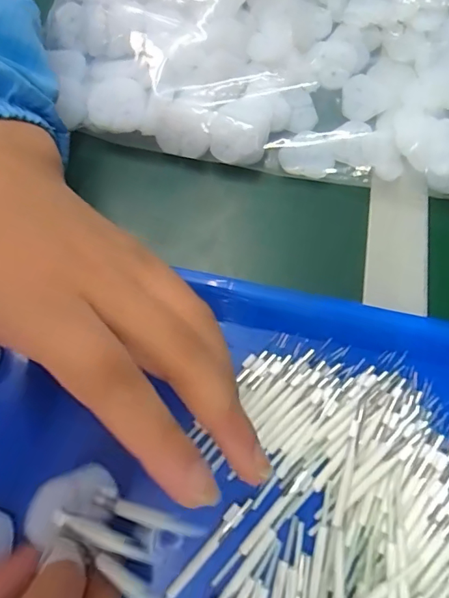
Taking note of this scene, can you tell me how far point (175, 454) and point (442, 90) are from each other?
29.4cm

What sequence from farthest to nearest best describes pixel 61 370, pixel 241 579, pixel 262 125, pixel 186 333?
pixel 262 125 > pixel 241 579 > pixel 186 333 > pixel 61 370

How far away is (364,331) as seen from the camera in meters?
0.267

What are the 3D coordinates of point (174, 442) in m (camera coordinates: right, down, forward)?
(-0.015, 0.045, 0.174)

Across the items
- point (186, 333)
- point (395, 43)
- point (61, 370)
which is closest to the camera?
point (61, 370)

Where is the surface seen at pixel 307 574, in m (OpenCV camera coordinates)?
(0.042, 0.122, 0.251)

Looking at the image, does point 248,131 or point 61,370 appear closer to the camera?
point 61,370

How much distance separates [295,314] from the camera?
0.874ft

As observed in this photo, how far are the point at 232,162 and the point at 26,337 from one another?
0.576 ft

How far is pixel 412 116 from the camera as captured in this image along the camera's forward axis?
29.9 cm

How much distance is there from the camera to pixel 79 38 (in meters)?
0.318

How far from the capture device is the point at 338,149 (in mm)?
304

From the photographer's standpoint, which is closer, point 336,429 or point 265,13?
point 336,429

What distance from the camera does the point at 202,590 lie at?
255 millimetres

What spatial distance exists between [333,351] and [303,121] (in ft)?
0.534

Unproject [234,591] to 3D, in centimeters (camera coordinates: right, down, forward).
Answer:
(0.8, 12.8, 25.2)

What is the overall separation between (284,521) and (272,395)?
5.7 centimetres

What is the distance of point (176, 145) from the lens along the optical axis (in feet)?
0.994

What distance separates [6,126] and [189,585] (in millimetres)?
237

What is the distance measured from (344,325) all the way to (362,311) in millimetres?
13

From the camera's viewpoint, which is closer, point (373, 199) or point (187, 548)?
point (187, 548)

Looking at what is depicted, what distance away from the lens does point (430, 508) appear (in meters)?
0.240

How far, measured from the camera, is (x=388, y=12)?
1.035 feet
